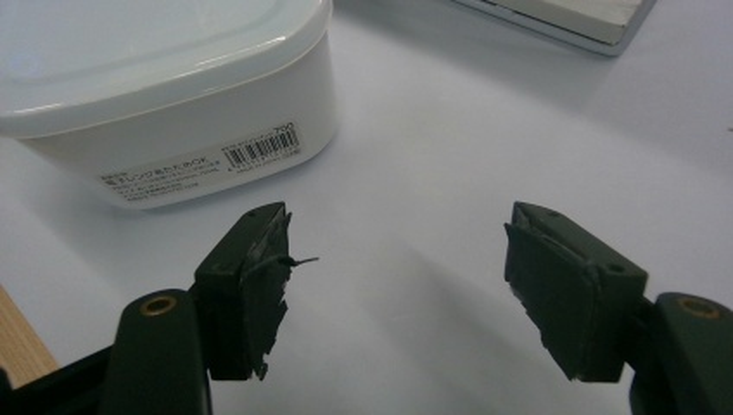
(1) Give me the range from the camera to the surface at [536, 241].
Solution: ~8 centimeters
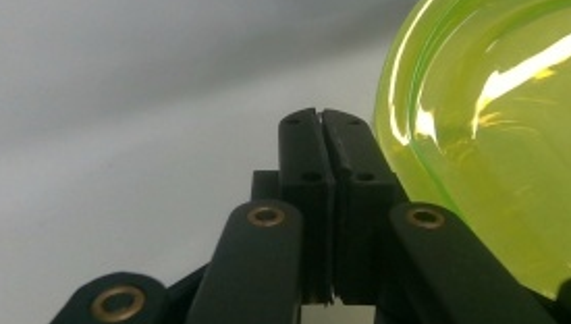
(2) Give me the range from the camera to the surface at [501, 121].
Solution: ~15 centimeters
